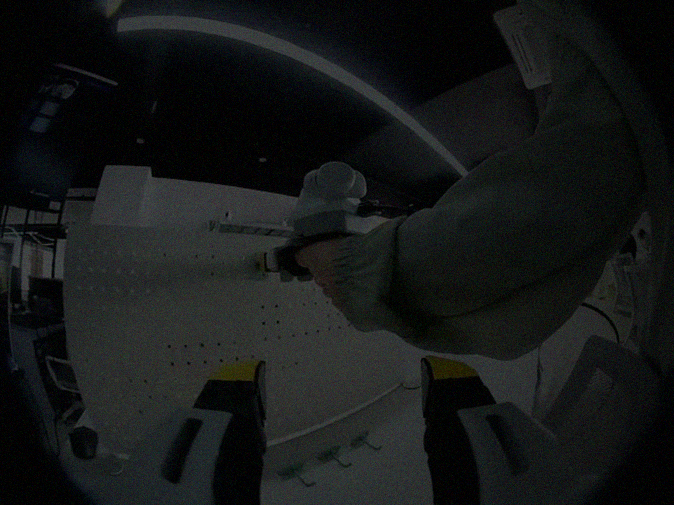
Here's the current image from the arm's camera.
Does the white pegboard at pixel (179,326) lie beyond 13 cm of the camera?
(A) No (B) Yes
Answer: B
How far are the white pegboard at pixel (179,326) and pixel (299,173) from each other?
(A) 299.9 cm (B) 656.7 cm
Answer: A
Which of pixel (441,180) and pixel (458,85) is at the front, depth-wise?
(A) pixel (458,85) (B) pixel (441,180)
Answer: A
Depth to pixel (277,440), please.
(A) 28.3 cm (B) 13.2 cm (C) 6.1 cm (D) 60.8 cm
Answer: A
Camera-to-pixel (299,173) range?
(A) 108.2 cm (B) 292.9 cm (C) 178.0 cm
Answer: B
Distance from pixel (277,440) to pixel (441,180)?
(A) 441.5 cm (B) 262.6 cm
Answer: A
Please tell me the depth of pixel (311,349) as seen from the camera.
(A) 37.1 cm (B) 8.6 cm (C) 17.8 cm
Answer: A
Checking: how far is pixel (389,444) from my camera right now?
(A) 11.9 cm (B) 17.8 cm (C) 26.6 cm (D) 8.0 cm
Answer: C
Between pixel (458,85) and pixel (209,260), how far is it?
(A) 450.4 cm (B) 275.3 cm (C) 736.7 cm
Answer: B
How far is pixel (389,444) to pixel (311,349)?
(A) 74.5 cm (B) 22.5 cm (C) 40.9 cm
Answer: B
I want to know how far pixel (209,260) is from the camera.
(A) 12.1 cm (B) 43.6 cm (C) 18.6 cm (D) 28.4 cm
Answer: D
